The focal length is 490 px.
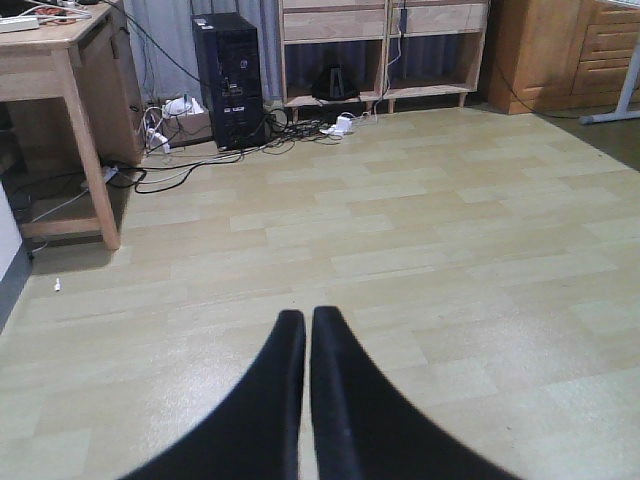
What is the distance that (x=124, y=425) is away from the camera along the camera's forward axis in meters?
1.156

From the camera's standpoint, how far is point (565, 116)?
9.400ft

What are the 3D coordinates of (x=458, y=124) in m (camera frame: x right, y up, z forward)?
(0.854, 0.536, 2.812)

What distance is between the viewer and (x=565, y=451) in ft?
3.494

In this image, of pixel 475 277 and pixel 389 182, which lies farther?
pixel 389 182

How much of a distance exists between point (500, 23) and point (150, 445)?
9.195 feet

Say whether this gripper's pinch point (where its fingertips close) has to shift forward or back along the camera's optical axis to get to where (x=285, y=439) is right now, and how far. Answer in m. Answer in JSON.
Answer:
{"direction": "back", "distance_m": 0.054}

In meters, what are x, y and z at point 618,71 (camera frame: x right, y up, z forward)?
(1.834, 0.872, 2.936)

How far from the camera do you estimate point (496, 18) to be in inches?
113.67

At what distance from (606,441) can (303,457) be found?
2.169 ft

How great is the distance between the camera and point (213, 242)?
5.953ft

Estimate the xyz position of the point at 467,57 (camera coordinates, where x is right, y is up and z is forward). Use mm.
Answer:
(971, 984, 3025)

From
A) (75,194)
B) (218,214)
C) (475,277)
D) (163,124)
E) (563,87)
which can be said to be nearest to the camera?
(475,277)

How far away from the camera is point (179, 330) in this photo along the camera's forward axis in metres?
1.423

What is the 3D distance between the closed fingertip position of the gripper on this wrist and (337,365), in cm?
3.2

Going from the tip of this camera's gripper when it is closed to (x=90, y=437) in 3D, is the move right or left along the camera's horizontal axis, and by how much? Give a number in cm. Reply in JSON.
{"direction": "left", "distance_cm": 49.4}

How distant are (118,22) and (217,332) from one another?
1578mm

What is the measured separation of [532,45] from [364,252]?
1789 millimetres

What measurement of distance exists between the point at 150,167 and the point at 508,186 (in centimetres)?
165.6

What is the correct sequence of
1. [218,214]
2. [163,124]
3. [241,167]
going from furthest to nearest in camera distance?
[163,124] > [241,167] > [218,214]

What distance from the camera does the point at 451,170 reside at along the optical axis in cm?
229.7

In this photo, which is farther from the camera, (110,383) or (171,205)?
(171,205)

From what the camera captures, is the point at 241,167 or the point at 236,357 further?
the point at 241,167

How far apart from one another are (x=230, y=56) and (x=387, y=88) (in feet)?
3.546

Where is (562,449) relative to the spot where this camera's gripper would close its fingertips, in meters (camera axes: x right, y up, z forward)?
(0.547, -0.467, 0.949)

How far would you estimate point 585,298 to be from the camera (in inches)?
58.83

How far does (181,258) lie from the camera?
5.695 feet
